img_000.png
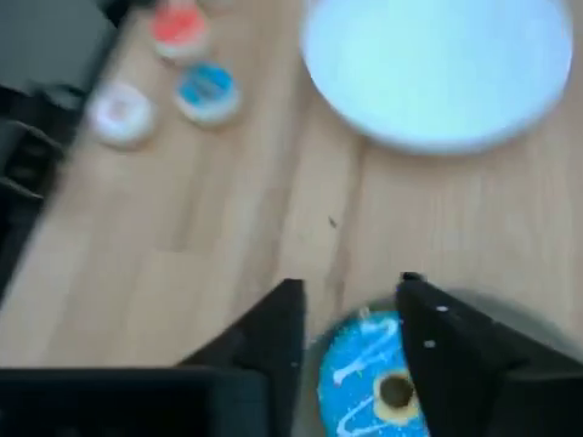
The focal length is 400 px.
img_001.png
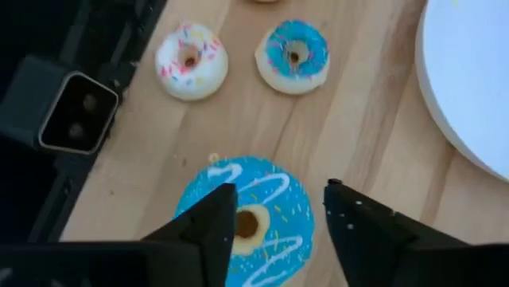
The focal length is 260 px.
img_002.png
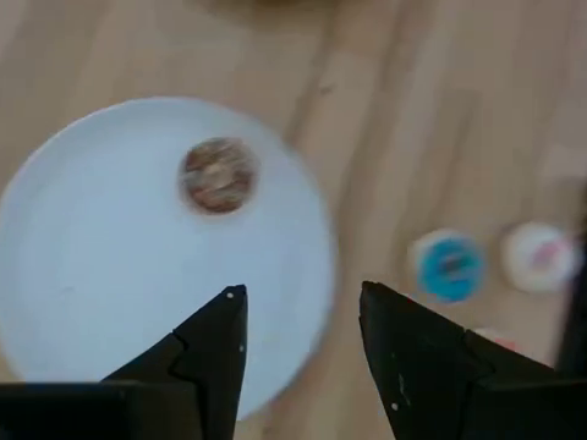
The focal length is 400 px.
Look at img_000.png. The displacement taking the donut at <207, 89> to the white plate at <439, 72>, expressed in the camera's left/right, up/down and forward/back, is 17 cm right, 1 cm up and 1 cm back.
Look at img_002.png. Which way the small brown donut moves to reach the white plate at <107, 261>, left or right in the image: left.
